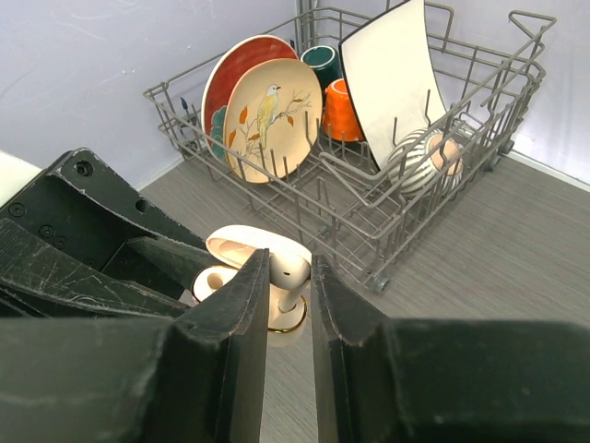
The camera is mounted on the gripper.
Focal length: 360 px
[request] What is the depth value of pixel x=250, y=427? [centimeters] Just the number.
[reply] 8.0
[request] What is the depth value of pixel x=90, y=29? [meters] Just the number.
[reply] 0.530
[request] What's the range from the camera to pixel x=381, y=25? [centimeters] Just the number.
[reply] 53.4
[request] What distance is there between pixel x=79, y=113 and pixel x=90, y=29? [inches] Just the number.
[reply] 5.0
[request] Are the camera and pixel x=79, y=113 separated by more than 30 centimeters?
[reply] Yes.
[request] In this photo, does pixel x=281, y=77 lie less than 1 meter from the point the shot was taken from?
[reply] Yes.
